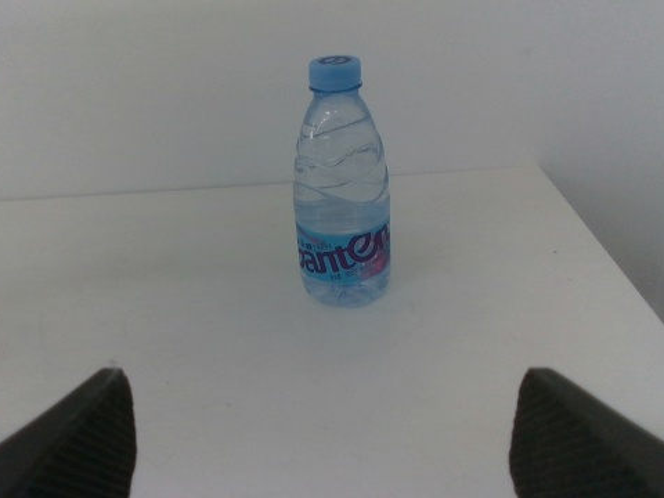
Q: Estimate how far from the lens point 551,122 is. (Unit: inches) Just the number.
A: 24.7
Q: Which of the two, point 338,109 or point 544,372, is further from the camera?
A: point 338,109
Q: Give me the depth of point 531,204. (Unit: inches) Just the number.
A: 22.6
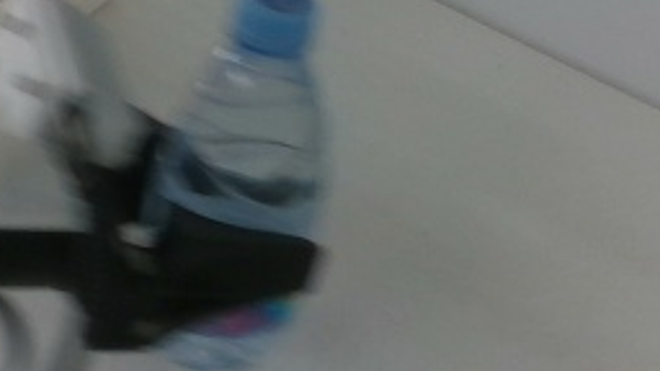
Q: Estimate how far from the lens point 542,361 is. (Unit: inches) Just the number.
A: 22.1
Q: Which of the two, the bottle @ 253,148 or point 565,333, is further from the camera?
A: point 565,333
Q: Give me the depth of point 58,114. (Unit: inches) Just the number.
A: 15.3
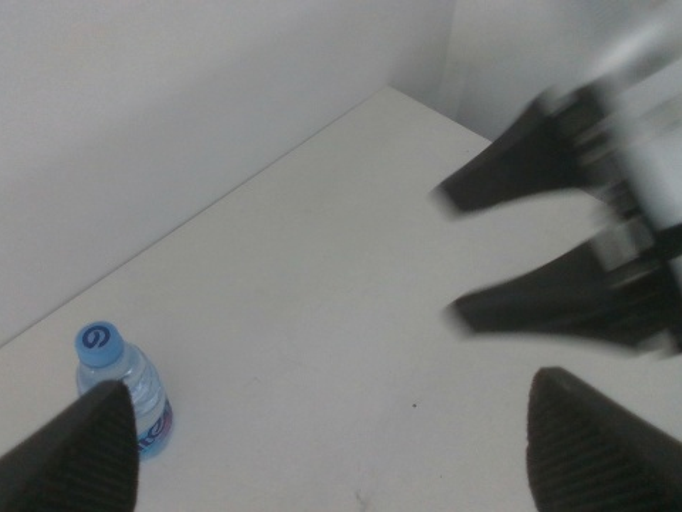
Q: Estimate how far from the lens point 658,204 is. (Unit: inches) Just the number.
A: 9.1
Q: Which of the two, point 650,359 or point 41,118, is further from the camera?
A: point 650,359
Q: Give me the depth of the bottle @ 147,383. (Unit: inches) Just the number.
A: 20.1
